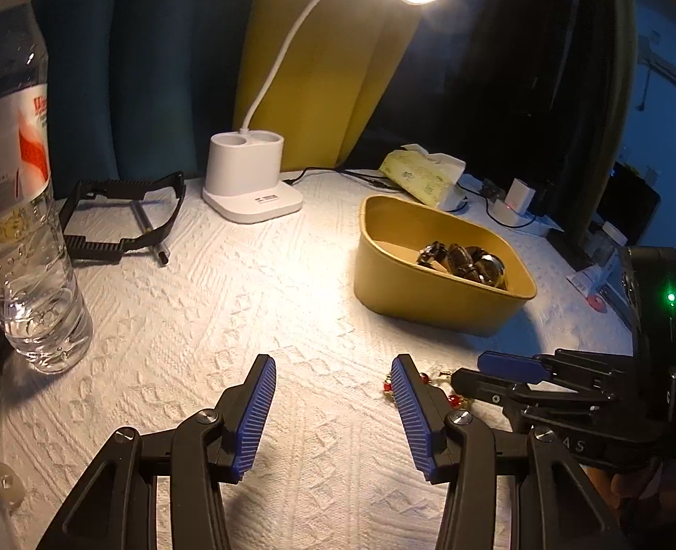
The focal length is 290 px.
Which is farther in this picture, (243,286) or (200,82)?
(200,82)

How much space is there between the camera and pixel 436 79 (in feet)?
1.87

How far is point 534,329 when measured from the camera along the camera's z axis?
0.851ft

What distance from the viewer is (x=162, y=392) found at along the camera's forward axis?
0.13 m

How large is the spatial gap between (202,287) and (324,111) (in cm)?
30.2

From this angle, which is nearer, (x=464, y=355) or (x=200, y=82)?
(x=464, y=355)

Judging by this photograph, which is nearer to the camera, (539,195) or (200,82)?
(200,82)

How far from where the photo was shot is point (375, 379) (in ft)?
0.59

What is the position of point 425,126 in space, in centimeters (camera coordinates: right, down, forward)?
(21.4, -36.4, 63.2)

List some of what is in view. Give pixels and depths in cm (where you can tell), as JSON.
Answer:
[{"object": "desk", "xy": [223, 306], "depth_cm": 19.3}, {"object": "clear plastic water bottle", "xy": [13, 201]}]

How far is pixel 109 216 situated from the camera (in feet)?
0.77

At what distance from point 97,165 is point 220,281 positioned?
0.24 meters

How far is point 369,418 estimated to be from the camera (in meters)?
0.15

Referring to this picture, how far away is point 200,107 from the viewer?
29.0 centimetres

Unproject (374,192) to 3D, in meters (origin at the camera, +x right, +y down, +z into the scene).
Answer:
(0.056, -0.125, 0.431)

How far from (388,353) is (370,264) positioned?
0.208 ft

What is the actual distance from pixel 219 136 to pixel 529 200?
52.1 centimetres

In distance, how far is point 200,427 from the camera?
0.226 ft
